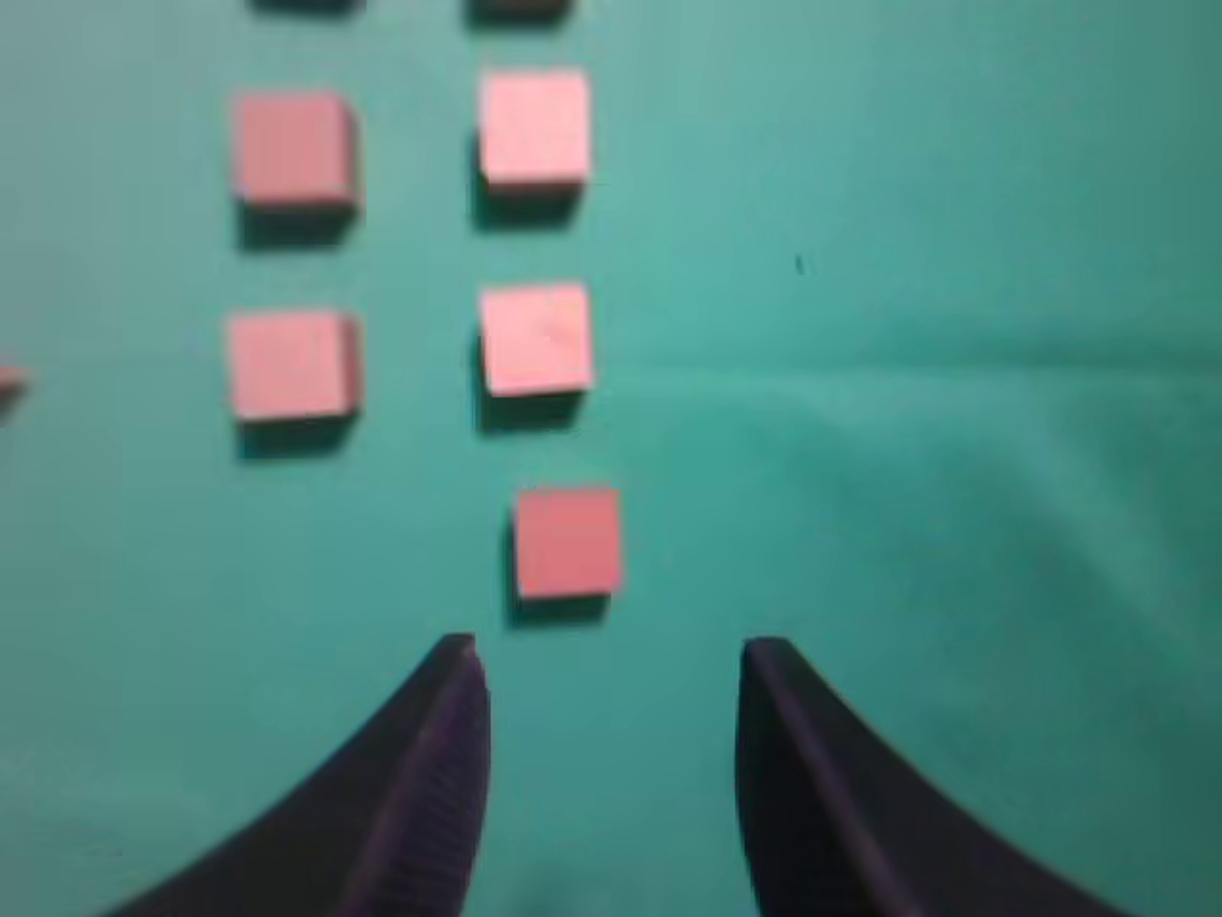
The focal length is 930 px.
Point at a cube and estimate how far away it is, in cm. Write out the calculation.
Pixel: (569, 554)
Endpoints: (565, 487), (571, 596)
Apparent size = √((571 − 565)² + (596 − 487)²) = 109 px
Real size ≈ 3.2 cm
Depth = focal length × real size / apparent size = 930 × 3.2 / 109 = 27.3 cm
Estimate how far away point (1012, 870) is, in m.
0.071
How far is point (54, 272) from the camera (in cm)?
28.8
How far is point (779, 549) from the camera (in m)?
0.309
